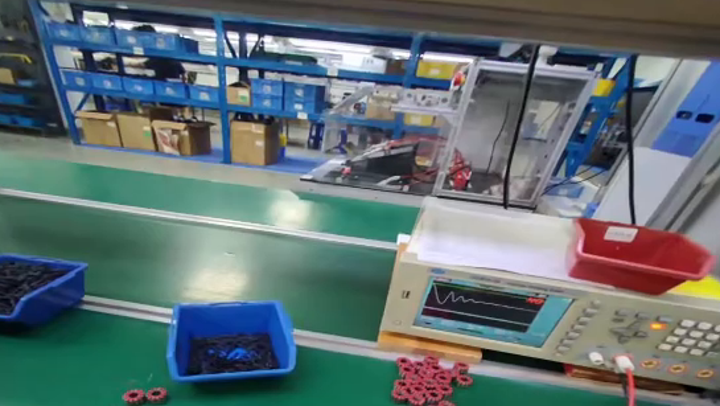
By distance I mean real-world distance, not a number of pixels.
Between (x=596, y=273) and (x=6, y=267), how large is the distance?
705 mm

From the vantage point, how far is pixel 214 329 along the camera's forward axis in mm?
460

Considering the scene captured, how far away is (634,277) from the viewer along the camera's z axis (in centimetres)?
44.1

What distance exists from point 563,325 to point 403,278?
19.3cm

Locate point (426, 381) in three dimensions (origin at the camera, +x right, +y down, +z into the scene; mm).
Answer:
(74, 252, 407)

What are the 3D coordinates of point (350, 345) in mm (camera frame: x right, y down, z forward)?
(-12, 225, 471)

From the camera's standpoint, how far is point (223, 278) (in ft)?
6.13

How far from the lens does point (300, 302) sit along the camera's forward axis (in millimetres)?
1623

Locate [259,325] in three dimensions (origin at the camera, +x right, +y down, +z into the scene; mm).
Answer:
(-126, 193, 478)

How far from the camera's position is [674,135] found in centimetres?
101.9

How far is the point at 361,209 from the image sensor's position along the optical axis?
1.44m

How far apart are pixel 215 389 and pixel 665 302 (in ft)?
1.58

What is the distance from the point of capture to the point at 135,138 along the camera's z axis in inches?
201.99

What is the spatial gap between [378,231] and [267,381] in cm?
114.6

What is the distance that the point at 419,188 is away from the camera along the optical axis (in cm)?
174.3

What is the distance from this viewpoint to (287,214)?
549.3 cm
